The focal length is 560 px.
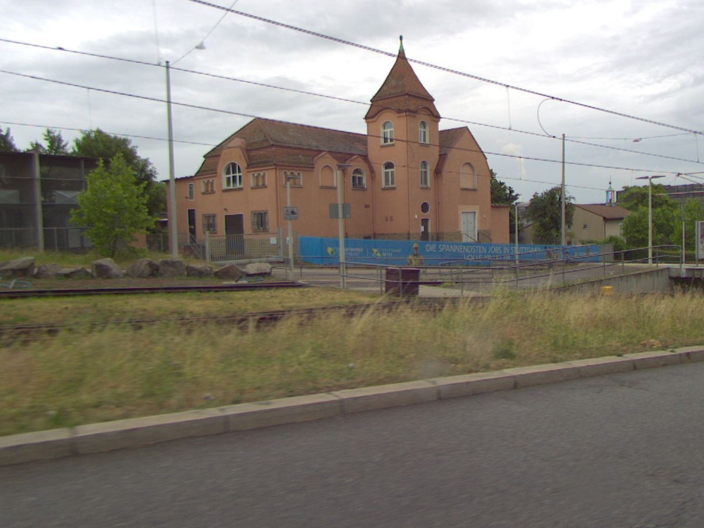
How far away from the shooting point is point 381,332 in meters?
7.65

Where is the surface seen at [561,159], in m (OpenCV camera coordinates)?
(19.52, -9.30, 50.85)

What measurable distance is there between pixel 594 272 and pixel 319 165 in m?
30.2

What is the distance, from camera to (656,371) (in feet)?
23.7

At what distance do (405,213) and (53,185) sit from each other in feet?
91.2

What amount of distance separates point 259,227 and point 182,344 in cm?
3811

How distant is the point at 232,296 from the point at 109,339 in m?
7.66

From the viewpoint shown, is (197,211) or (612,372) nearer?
(612,372)

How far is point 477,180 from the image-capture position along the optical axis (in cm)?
5720

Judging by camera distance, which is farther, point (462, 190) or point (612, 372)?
point (462, 190)

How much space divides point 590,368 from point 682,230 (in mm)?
71712

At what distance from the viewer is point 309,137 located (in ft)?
164

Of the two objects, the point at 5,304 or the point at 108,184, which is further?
the point at 108,184

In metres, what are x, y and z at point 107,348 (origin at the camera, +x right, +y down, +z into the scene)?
(-3.06, 1.02, 7.24)

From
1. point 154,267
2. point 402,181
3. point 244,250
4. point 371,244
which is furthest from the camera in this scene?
point 402,181

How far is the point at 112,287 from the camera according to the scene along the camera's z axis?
18.5m

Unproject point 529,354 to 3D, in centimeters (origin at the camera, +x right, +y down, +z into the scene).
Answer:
(238, 117, 737)

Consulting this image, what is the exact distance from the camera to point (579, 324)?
996 centimetres

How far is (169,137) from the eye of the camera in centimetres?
3405

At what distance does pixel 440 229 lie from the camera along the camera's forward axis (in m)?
52.7

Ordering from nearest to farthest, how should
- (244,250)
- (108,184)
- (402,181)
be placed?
(108,184) → (244,250) → (402,181)

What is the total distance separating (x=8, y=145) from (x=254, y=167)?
70.7 feet

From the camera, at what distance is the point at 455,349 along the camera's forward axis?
7.52 m
